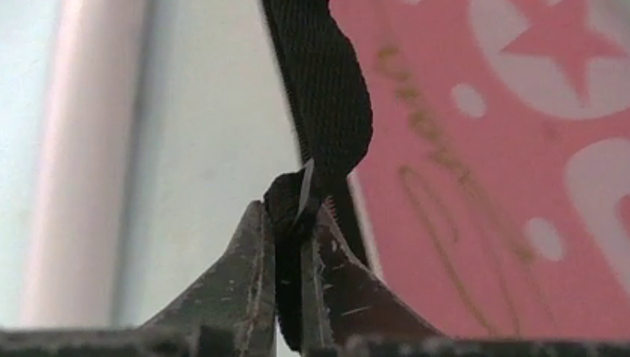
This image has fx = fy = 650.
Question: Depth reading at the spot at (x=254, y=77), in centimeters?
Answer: 45.2

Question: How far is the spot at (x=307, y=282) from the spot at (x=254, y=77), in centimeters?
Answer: 36.7

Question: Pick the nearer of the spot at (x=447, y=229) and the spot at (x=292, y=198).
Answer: spot at (x=292, y=198)

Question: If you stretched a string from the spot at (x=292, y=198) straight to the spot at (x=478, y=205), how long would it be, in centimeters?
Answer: 26.6

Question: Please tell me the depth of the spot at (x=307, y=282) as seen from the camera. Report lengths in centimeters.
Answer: 9.8

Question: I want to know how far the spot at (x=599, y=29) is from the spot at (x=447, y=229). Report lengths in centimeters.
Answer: 14.2

